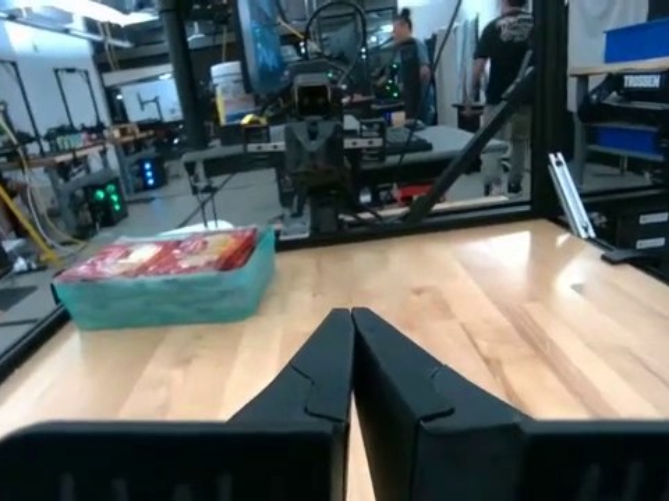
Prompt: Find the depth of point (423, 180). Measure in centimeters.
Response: About 109.3 centimeters.

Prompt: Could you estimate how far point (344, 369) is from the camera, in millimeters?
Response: The depth is 73 millimeters.

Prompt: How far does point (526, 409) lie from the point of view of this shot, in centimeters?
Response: It's 34.3 centimeters away.

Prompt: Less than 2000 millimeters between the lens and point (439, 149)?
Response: yes

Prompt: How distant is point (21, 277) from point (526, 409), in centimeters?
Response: approx 400.8 centimeters

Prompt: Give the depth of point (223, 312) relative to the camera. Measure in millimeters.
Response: Roughly 530 millimeters from the viewpoint.

